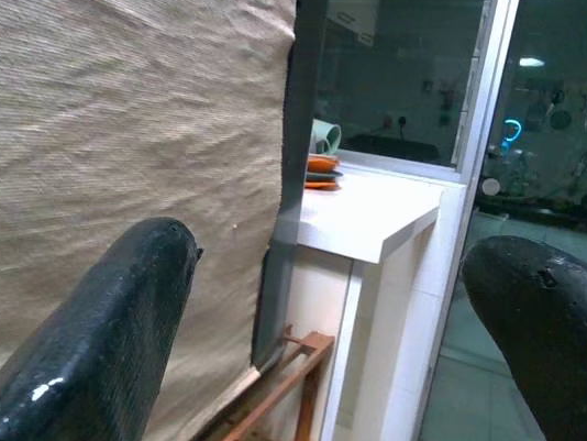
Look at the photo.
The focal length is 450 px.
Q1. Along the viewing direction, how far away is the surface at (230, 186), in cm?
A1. 35.1 cm from the camera.

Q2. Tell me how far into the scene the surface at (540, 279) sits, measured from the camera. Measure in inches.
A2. That's 3.0 in.

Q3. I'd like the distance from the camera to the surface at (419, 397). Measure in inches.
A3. About 44.0 in from the camera.

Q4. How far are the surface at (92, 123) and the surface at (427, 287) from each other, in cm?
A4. They're about 97.5 cm apart.

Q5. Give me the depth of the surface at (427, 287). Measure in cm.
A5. Roughly 107.8 cm from the viewpoint.

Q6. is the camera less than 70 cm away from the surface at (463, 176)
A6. No.

